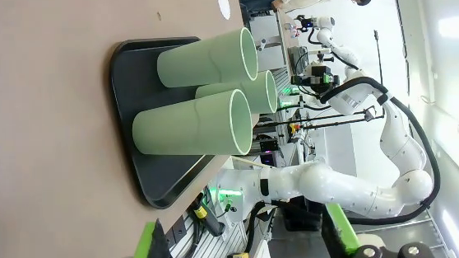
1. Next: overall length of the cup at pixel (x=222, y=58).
16.5 cm
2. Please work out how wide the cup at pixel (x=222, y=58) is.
6.7 cm
